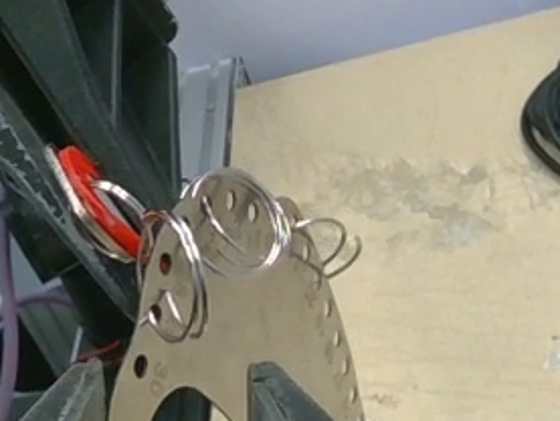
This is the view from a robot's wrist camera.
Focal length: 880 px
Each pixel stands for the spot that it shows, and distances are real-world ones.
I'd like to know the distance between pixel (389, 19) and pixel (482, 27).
7.4 cm
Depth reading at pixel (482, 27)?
70.0 cm
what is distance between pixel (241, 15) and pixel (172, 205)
56.8 cm
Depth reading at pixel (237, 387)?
17.1 cm
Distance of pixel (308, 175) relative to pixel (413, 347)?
17.9 cm
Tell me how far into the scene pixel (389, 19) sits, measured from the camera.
72.6 cm
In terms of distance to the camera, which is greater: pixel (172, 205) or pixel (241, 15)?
pixel (241, 15)
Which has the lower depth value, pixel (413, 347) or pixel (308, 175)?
pixel (413, 347)
